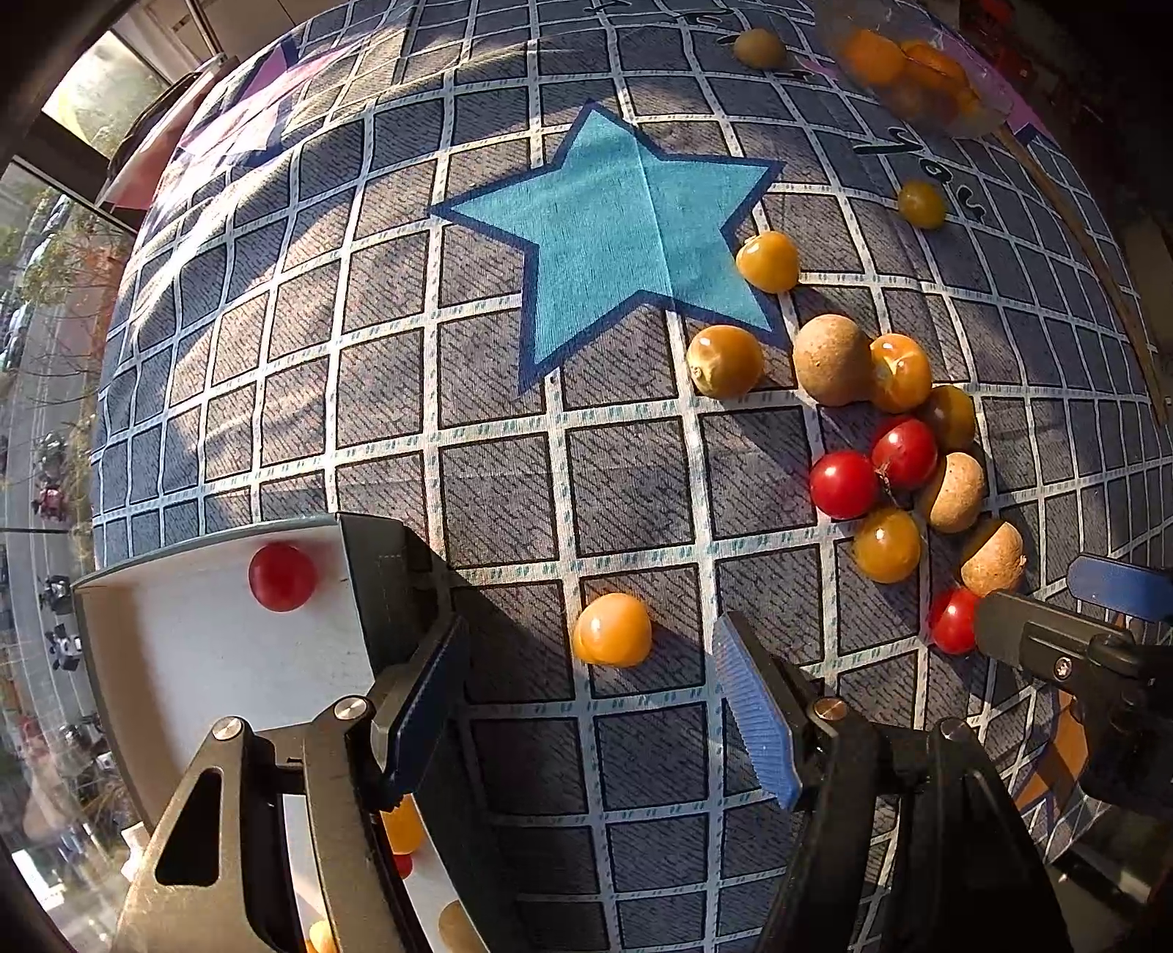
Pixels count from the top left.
- Were this image turned on its side counterclockwise, would the blue star be shown above or below the brown fruit near <833, 358>? Return JSON.
- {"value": "below"}
- Viewing this photo the right way up, on which side of the orange tomato near <613, 630> does the brown fruit near <833, 358> appear: right or left? Return JSON.
- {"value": "right"}
- If the photo is rotated 90 degrees clockwise, which ends up farther right: the blue star or the orange tomato near <613, 630>? Return JSON.
- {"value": "the blue star"}
